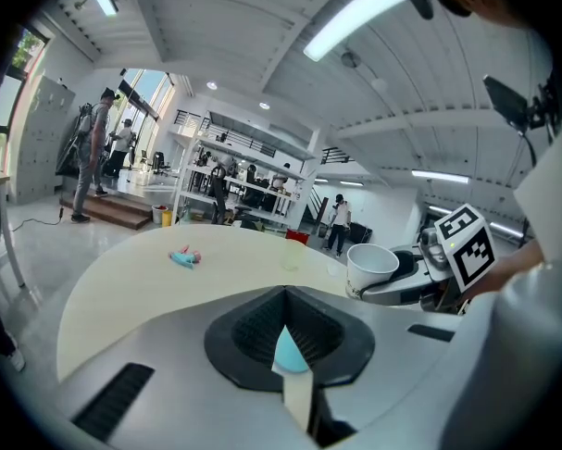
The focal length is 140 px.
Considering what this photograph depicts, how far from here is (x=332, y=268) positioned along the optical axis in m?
0.664

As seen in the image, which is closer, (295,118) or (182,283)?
(182,283)

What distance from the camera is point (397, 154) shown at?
2.450 metres

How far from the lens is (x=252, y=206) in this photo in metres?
2.956

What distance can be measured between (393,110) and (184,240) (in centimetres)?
292.9

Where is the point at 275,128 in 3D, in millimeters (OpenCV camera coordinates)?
(-343, -5812, 7312)

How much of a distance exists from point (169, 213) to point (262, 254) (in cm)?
204.7

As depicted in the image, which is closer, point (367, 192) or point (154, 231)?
point (154, 231)

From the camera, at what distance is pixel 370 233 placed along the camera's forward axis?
463.1cm

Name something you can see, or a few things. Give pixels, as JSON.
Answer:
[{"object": "teal container", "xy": [288, 353]}]

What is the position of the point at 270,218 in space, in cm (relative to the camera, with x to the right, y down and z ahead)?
(-16.9, -10.0, 230.1)

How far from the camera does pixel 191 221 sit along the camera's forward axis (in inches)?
78.38

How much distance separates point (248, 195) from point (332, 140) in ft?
7.722

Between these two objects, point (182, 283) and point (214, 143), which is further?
point (214, 143)

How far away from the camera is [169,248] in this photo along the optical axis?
0.364 metres

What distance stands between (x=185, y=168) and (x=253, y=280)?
1.878 metres

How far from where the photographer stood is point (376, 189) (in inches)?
179.67

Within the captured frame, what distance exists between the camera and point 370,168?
3452 mm
